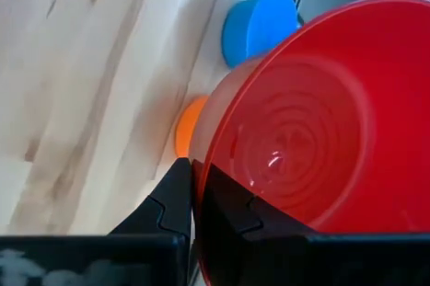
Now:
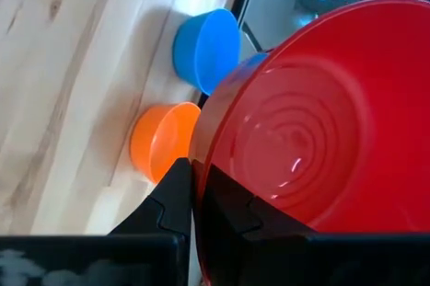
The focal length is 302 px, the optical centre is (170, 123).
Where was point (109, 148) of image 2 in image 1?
[152, 141]
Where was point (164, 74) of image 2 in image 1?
[211, 62]
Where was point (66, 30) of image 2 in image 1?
[108, 15]
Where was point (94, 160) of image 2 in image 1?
[136, 153]
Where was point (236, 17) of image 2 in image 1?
out of view
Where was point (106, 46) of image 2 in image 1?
[149, 32]
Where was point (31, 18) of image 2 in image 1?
[72, 2]
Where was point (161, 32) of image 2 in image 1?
[209, 16]
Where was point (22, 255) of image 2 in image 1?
on the gripper
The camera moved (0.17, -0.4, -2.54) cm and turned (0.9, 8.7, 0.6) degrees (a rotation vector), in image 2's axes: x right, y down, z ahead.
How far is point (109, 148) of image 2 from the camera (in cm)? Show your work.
Match in image 1: (152, 141)
Lens distortion: small
Without the rotation = (152, 141) rotated by (-0.9, -8.7, -0.6) degrees = (105, 147)
Shift in x = 105 − 109 = -4 px, too small to triangulate
Depth by eye ≈ 35.9 cm
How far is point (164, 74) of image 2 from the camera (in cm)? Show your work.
Match in image 1: (211, 62)
Lens distortion: small
Without the rotation = (211, 62) rotated by (-0.9, -8.7, -0.6) degrees = (164, 67)
Shift in y = 67 − 74 = -7 px, too small to triangulate
Depth by eye ≈ 40.8 cm
